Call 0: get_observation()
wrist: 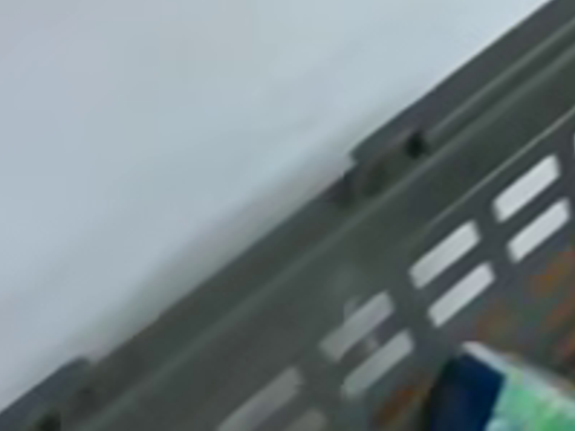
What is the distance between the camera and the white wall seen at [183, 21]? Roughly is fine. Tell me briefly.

Approximately 37 centimetres.

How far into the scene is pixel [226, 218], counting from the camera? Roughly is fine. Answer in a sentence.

That's 43 centimetres.

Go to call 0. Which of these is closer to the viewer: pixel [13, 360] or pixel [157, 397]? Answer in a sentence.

Pixel [157, 397] is in front.

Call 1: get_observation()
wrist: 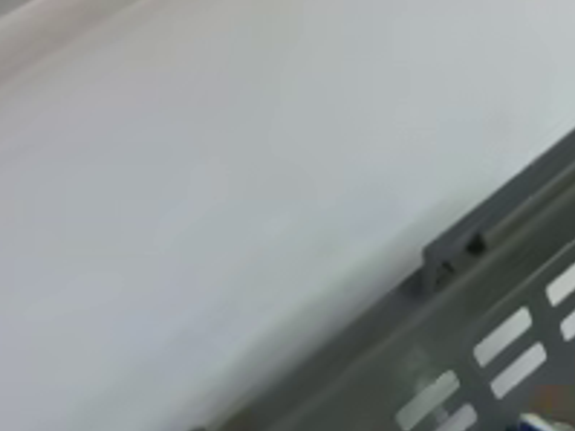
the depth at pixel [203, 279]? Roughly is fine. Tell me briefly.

Somewhere near 44 centimetres.

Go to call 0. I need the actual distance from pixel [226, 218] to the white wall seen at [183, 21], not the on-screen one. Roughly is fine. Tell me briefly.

Estimated: 10 centimetres.

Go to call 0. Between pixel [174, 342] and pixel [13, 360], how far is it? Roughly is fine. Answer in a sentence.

It's about 16 centimetres.

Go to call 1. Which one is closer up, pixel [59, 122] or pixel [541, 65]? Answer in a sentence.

Pixel [59, 122] is nearer.

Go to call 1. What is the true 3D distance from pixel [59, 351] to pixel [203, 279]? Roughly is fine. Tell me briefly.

Just about 6 centimetres.

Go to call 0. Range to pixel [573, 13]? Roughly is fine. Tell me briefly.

29 centimetres.

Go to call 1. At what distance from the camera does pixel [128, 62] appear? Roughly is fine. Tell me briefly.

Estimated at 38 centimetres.

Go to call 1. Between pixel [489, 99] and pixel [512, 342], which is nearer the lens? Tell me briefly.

Looks like pixel [512, 342].

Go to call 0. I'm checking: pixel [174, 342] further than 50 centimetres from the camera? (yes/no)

No

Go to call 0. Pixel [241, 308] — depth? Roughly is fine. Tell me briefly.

Maybe 27 centimetres.

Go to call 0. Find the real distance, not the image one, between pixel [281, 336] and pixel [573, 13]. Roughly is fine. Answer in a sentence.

It's about 14 centimetres.

